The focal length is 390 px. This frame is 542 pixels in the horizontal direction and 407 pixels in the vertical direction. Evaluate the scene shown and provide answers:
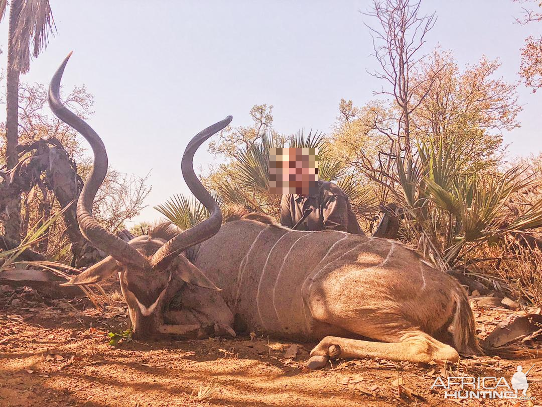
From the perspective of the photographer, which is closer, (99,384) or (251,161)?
(99,384)

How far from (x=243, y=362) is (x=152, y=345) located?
87 centimetres

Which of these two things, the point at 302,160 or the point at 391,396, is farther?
the point at 302,160

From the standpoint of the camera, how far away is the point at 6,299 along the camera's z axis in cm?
412

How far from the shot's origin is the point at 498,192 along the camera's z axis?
4.23m

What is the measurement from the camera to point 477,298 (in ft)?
14.4

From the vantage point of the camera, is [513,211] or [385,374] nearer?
[385,374]

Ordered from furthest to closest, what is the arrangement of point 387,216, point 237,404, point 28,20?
point 28,20, point 387,216, point 237,404

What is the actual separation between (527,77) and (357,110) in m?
8.56

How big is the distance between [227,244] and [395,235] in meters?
2.69

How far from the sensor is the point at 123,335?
10.4 ft

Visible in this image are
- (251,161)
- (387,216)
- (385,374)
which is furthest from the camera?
(251,161)

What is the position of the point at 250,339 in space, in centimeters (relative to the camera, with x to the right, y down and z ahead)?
(-18, 120, 342)

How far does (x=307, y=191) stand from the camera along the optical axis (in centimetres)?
463

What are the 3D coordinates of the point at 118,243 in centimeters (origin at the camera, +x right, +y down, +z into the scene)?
(-127, 34, 321)

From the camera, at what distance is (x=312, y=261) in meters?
3.34

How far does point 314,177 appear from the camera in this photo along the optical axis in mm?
4695

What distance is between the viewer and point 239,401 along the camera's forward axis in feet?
6.47

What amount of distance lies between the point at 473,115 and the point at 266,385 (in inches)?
580

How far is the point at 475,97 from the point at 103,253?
15.2 metres

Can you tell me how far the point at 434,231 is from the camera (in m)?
4.98

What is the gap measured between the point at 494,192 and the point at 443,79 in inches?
506

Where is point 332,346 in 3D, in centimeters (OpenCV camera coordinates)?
(43, 100, 270)
